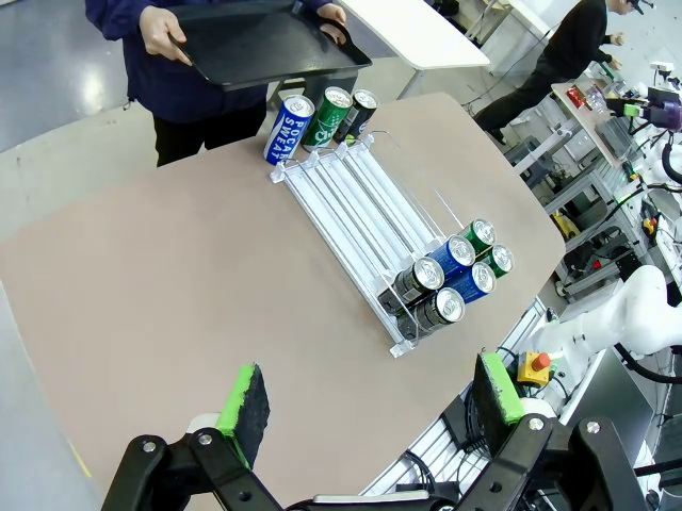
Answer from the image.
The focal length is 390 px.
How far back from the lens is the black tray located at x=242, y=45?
It's about 24.5 in away.
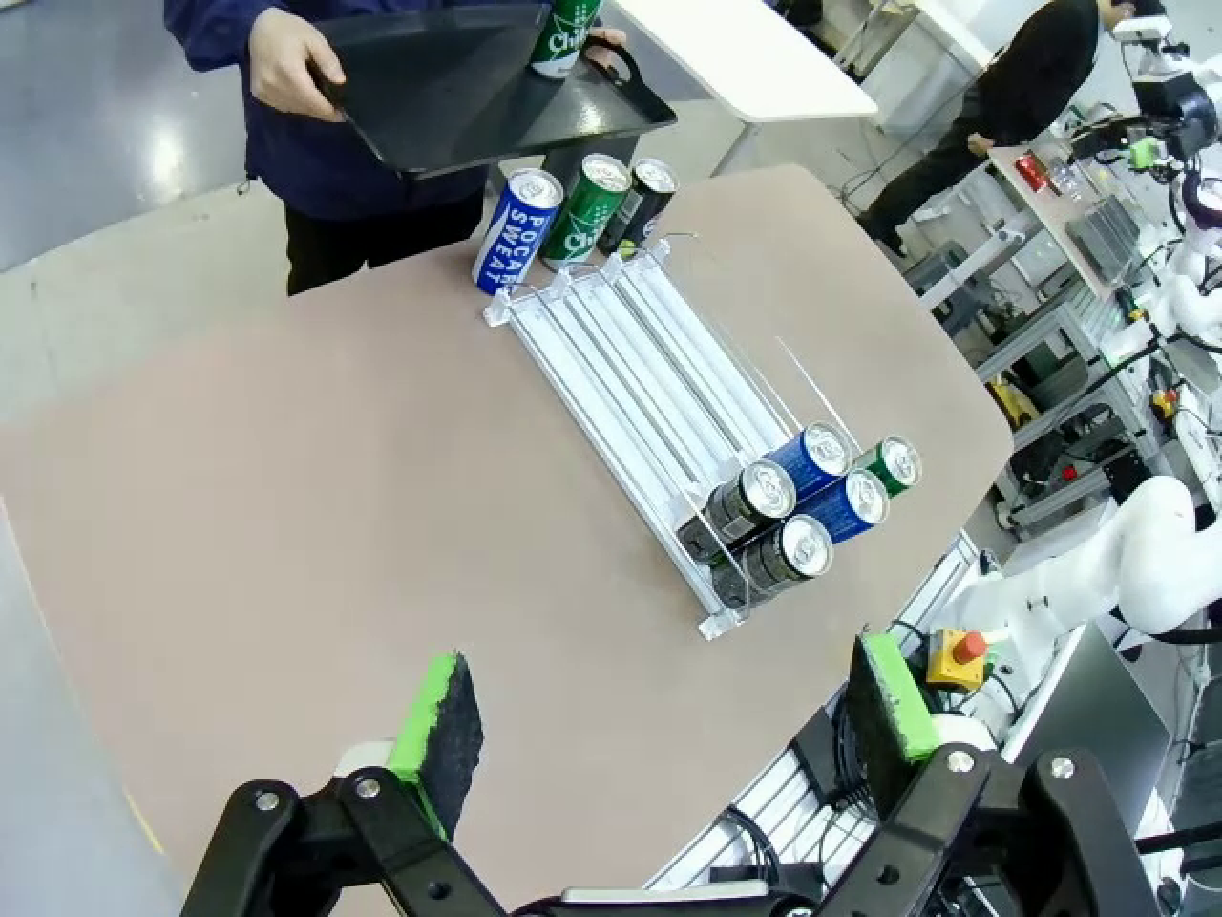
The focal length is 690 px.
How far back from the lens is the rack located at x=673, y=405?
It's about 27.5 in away.
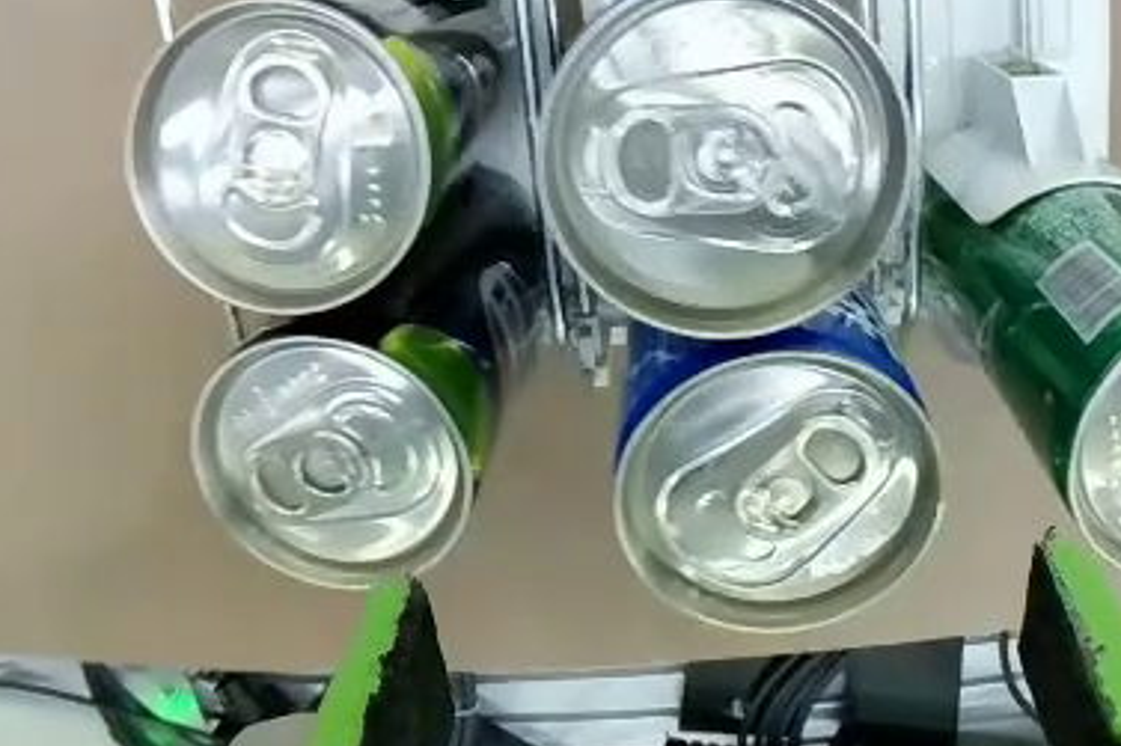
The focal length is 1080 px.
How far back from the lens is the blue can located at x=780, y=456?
It's about 6.3 in away.
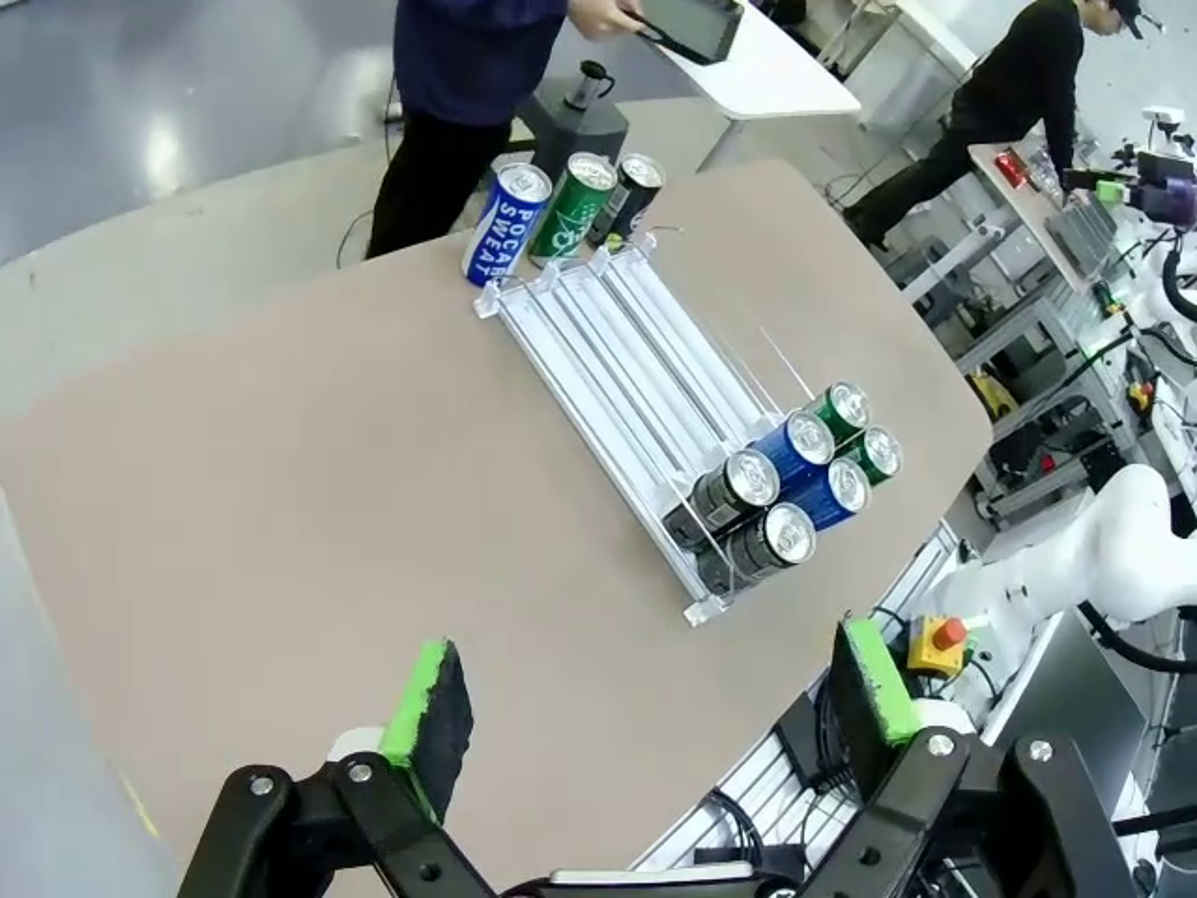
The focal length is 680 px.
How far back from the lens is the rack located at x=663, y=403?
It's about 27.5 in away.
